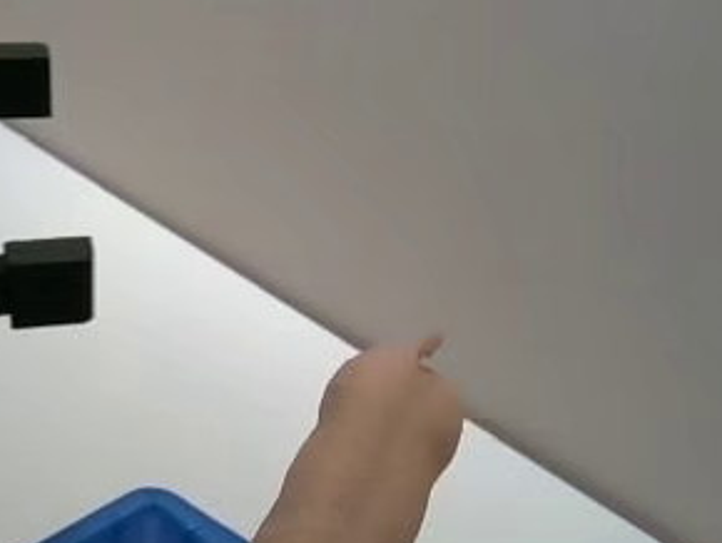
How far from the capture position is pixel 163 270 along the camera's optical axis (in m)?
0.67

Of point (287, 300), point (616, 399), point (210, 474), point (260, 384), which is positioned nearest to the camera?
point (210, 474)

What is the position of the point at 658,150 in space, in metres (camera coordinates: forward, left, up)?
(0.490, -0.139, 0.056)

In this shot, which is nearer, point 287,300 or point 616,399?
point 616,399

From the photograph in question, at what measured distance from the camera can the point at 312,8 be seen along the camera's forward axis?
1.972 feet

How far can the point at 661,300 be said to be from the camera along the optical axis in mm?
505

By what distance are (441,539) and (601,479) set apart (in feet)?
0.36

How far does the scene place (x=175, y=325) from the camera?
612 mm

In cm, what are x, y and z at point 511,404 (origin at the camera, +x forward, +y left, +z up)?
(57.5, -8.6, -7.8)

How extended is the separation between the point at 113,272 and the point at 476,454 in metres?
0.27

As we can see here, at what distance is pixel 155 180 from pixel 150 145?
0.085 ft

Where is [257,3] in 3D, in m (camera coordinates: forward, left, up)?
(0.627, 0.065, 0.165)

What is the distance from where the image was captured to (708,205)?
18.89 inches

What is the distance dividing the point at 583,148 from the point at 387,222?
0.14 meters

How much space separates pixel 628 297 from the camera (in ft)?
1.70

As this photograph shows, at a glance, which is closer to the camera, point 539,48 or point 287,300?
point 539,48

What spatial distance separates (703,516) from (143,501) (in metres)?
0.30

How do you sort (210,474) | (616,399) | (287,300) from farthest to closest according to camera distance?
(287,300) → (616,399) → (210,474)

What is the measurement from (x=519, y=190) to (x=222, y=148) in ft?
0.75

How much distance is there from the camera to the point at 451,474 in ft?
1.76

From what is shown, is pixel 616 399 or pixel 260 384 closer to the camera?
pixel 616 399

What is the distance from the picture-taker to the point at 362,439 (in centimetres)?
18.2

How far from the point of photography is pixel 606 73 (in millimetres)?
498
